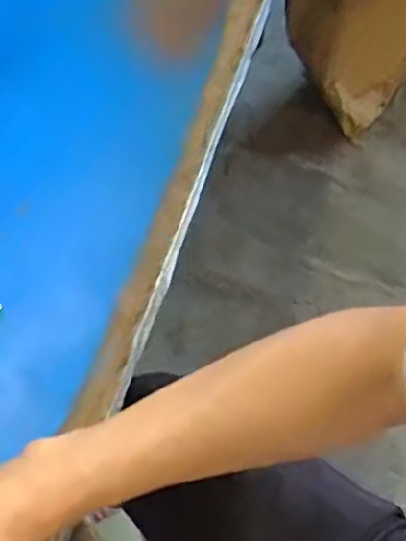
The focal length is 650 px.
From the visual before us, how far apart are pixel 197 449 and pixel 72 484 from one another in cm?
7.7

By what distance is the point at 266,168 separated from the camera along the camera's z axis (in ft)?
5.626

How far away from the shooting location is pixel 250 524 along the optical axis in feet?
2.128

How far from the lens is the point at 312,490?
0.610 m

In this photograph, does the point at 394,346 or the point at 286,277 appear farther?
the point at 286,277

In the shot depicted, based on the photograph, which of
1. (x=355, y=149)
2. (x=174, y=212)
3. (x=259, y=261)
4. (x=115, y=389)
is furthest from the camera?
(x=355, y=149)

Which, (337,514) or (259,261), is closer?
(337,514)

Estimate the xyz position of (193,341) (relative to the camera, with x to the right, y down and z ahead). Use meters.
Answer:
(-0.019, 0.142, 1.319)

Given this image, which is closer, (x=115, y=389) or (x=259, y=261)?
(x=115, y=389)

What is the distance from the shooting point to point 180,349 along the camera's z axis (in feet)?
4.287

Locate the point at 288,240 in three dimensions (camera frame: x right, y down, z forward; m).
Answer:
(0.212, -0.075, 1.607)

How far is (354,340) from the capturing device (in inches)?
15.84

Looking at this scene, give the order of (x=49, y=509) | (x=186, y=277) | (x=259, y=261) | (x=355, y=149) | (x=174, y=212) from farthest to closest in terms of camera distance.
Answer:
(x=355, y=149) → (x=259, y=261) → (x=186, y=277) → (x=174, y=212) → (x=49, y=509)

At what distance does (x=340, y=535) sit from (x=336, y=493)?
0.036 meters

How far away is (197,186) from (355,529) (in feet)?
1.144

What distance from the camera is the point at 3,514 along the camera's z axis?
0.358 meters

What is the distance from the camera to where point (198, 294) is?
134.6 centimetres

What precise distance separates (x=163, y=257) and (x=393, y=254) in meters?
1.181

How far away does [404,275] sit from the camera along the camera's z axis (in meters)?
1.667

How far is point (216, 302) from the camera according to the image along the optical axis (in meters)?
1.350

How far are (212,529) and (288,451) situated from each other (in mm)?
294

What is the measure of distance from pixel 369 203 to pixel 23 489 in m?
1.398

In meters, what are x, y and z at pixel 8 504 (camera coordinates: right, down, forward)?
(-0.107, 0.128, 0.362)
